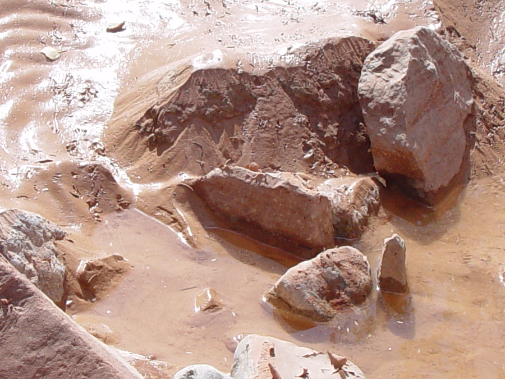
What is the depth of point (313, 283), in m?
3.44
